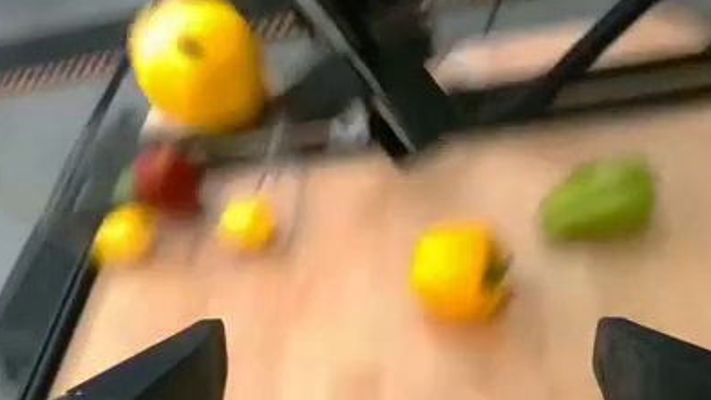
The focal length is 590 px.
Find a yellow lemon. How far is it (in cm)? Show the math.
Position in the image: (123, 239)
Endpoints: (96, 235), (154, 235)
Apparent span = 154 - 96 = 58 px
Real span ~ 6.1 cm
Depth = focal length * real span / apparent span = 590 * 6.1 / 58 = 62.1 cm
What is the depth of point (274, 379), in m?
0.541
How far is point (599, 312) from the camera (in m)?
0.503
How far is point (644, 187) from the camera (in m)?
0.512
